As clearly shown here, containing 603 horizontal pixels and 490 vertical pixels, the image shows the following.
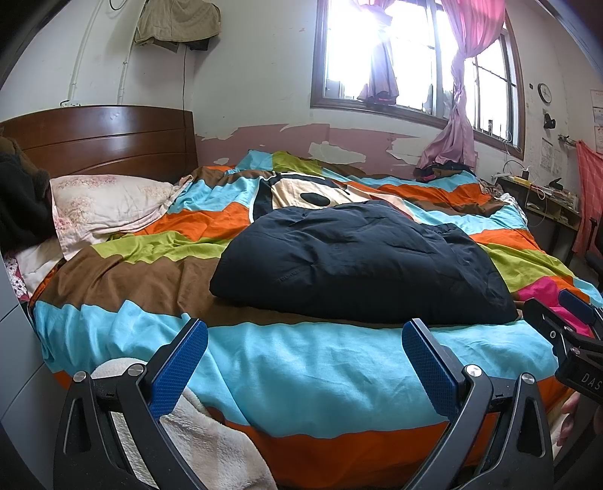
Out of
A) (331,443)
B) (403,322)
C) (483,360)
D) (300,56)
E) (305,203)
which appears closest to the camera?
(331,443)

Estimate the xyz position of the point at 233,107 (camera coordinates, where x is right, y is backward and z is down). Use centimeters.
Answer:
(-49.1, -133.2, -103.0)

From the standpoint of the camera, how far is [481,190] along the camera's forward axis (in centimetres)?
108.7

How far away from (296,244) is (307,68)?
146.6 centimetres

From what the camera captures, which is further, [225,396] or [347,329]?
[347,329]

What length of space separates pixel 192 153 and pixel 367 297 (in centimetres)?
160.6

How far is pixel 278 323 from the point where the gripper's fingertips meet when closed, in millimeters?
160

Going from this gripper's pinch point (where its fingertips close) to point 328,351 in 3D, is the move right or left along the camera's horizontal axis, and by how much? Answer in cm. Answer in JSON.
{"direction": "right", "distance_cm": 2.7}

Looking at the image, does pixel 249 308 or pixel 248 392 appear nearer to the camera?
pixel 248 392

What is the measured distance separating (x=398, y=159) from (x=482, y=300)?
4.406 feet

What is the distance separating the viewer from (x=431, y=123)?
3.959 ft

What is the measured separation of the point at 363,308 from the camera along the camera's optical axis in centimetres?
29.2

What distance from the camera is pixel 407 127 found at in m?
1.256

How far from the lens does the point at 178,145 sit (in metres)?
1.222

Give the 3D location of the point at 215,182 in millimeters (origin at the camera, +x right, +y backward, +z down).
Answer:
(-370, -890, -298)

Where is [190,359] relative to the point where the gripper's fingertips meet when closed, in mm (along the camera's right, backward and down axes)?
(-52, 41, 14)

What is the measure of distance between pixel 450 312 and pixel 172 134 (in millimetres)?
1585

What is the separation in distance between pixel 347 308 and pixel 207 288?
216 mm

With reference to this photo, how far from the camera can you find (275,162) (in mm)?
1205

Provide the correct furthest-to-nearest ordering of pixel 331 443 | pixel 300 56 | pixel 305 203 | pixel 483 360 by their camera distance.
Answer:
pixel 300 56 → pixel 305 203 → pixel 483 360 → pixel 331 443

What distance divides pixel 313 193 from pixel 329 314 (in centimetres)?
60.2

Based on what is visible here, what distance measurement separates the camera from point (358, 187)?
1.064 m

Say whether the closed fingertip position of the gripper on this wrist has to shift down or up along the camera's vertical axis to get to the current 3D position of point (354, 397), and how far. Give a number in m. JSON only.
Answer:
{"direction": "down", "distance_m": 0.104}

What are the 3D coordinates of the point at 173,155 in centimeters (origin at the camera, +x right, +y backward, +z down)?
(-81.4, -119.2, -61.9)

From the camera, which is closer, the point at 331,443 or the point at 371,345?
the point at 331,443

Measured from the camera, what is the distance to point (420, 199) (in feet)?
3.269

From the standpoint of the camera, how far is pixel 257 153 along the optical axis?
1.245m
